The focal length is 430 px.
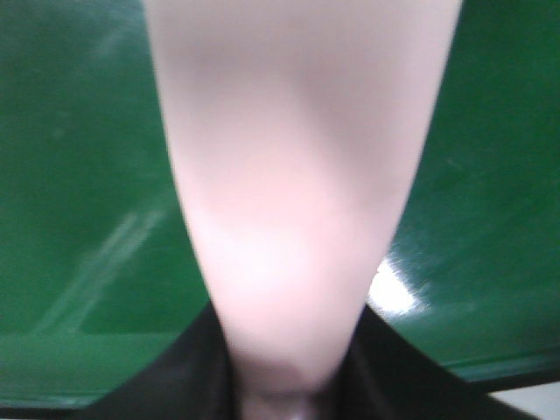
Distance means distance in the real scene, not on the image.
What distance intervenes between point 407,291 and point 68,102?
0.146 metres

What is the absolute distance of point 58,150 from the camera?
0.510 feet

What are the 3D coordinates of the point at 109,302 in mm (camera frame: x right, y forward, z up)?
(-74, 188, -46)

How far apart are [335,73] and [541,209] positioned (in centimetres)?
12.5

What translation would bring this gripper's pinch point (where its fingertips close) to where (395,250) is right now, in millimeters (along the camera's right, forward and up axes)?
(45, 49, 9)

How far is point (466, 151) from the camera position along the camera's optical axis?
14.9 centimetres

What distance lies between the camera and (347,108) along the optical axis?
7.4 cm

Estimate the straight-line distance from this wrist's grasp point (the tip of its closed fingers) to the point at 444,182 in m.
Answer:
0.076

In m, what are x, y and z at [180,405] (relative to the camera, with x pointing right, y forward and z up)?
(-0.014, 0.061, -0.029)

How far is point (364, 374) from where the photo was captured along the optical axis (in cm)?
7.1

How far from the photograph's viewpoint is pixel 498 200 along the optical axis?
6.20 inches

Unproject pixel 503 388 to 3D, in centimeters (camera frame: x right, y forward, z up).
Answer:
(9.4, 18.4, -8.1)

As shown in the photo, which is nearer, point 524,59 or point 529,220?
point 524,59

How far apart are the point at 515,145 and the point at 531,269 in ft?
0.178

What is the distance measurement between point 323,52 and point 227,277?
1.82 inches

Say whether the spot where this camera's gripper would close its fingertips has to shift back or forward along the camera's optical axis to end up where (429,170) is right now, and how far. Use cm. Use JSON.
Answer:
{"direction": "forward", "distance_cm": 3.2}

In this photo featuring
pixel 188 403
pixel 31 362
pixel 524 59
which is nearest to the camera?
pixel 188 403

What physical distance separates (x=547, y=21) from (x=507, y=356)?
0.138m

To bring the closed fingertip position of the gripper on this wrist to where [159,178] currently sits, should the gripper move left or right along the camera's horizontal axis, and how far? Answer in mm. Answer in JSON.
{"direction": "left", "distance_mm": 44}

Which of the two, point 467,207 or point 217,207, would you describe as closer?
point 217,207

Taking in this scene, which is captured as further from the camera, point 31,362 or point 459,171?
point 31,362

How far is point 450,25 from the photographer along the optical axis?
0.129 m

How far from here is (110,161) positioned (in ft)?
0.514

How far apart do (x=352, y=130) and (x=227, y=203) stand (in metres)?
0.026

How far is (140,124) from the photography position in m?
0.149

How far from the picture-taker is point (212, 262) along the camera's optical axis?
0.083 m

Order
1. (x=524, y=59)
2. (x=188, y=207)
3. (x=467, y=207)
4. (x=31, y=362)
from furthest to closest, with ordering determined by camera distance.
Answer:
(x=31, y=362)
(x=467, y=207)
(x=524, y=59)
(x=188, y=207)
